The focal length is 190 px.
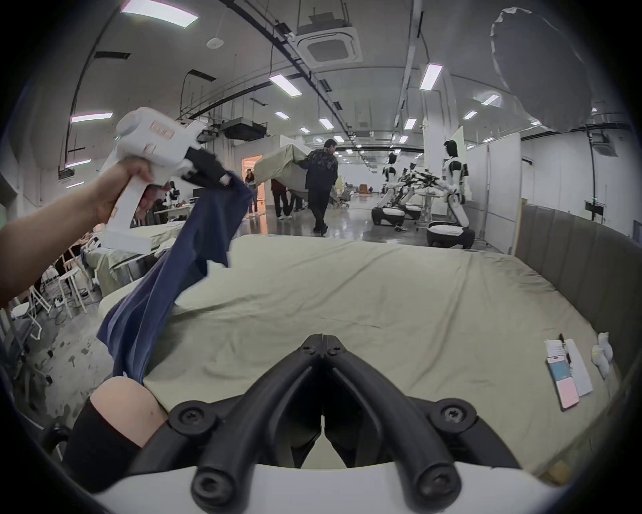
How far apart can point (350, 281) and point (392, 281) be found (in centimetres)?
15.1

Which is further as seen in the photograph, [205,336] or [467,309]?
[467,309]

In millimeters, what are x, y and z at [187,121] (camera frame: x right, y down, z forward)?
(-4306, -4385, 4089)

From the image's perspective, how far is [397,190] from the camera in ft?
13.127

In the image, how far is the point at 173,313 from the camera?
45.7 centimetres

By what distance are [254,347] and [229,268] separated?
20.39 inches

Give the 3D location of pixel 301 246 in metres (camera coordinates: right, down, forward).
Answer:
(-0.109, -0.063, 1.088)

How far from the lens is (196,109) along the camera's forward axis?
14.287 feet

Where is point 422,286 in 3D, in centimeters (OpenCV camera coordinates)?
(35.2, 10.3, 59.5)

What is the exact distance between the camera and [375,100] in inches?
229.15

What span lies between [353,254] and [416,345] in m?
0.616

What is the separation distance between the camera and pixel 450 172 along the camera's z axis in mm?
2018

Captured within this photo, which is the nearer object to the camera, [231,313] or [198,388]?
[198,388]

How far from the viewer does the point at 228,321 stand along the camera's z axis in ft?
1.463

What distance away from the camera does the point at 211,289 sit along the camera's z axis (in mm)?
605

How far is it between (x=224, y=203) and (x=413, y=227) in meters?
4.279

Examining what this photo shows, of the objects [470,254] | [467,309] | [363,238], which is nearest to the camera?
[467,309]

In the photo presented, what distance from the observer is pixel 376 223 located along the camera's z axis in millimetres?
4000

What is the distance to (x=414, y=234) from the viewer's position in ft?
10.874

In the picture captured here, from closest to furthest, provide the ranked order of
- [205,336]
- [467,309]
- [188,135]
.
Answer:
[188,135] < [205,336] < [467,309]

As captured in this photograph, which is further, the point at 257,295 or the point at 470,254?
the point at 470,254

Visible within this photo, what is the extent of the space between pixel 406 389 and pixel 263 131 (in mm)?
8743

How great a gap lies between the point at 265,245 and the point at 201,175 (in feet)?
2.858
